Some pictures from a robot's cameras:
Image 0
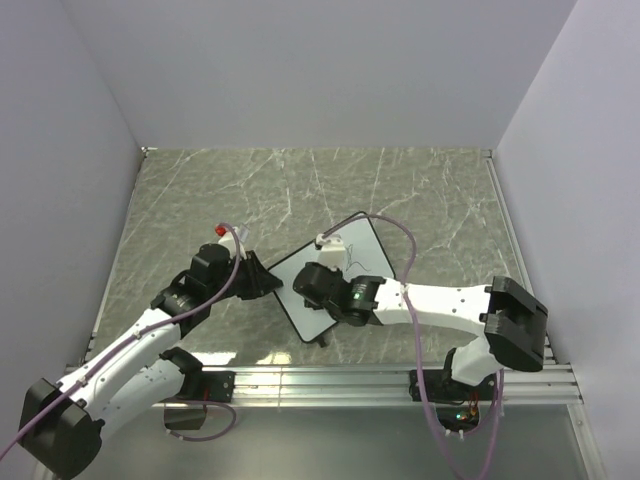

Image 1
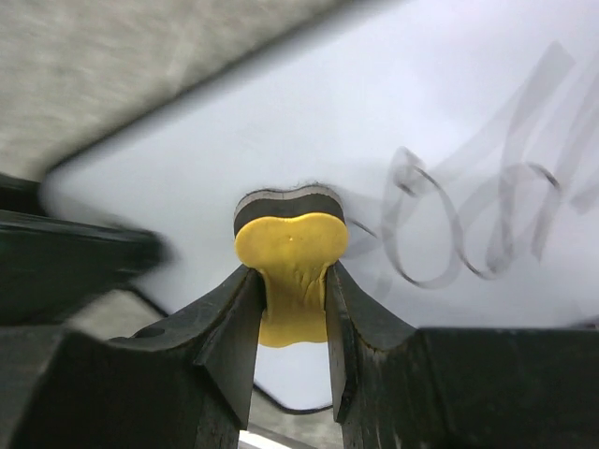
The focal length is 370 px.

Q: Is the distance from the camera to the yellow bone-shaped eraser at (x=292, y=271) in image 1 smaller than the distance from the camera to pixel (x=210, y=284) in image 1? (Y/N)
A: Y
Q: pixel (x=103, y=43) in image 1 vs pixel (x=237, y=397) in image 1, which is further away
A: pixel (x=103, y=43) in image 1
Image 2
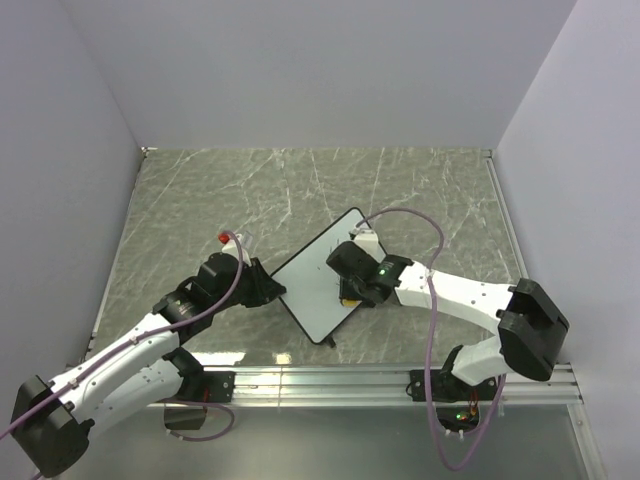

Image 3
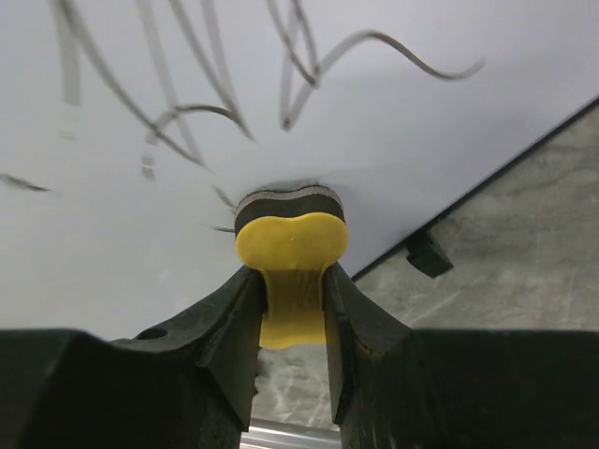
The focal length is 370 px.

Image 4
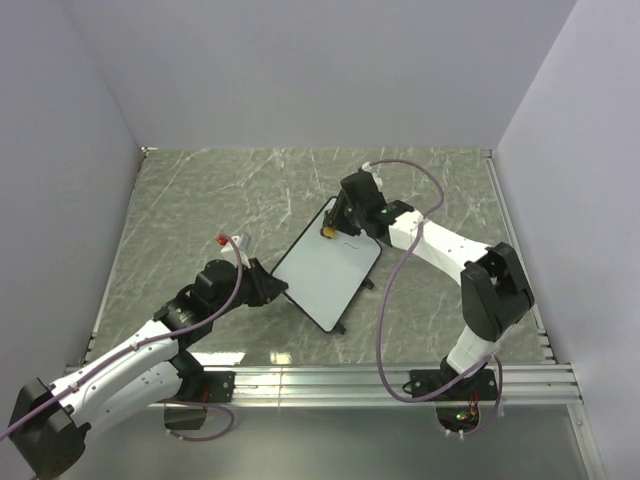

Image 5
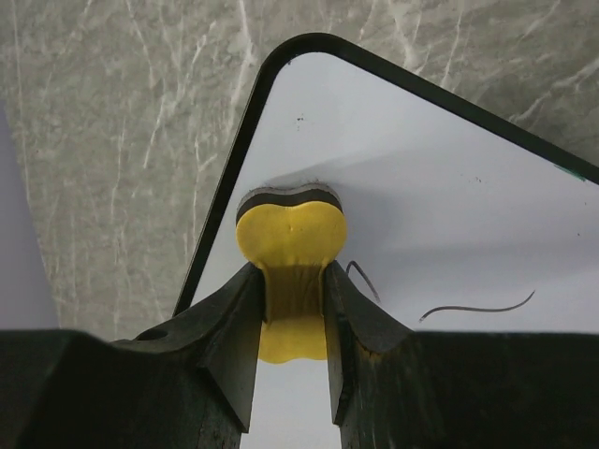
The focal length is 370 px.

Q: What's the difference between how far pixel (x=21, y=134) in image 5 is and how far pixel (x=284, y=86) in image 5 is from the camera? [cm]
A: 40.8 centimeters
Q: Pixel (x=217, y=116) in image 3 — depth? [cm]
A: 11.9 centimeters
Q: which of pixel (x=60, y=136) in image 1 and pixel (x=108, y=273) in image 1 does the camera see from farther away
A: pixel (x=60, y=136) in image 1
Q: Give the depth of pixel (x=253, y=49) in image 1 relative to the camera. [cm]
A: 27.2 centimeters
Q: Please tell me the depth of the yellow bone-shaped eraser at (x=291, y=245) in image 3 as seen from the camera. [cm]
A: 11.8 centimeters
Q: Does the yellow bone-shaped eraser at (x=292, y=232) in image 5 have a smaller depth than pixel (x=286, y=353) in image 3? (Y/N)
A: Y
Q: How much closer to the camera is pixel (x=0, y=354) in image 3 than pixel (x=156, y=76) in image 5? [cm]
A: 31.2 centimeters
